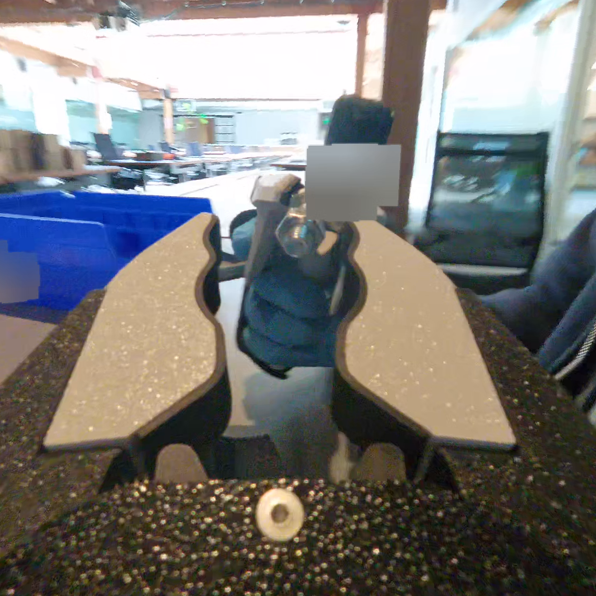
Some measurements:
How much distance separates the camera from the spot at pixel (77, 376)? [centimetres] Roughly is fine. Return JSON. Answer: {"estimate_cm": 7}
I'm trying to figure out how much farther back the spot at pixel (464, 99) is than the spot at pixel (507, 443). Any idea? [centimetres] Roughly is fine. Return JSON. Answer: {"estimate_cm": 455}
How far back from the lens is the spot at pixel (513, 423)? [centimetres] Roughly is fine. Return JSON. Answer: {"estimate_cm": 7}
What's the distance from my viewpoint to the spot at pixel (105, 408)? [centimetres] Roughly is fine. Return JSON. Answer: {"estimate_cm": 7}
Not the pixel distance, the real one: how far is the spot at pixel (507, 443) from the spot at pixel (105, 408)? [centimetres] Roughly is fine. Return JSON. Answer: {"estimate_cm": 6}
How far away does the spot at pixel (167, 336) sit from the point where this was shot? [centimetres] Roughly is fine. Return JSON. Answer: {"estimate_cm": 8}
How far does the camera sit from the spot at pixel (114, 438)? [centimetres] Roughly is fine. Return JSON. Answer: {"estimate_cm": 6}
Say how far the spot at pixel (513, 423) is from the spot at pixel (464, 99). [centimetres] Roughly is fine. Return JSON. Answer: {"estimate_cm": 555}
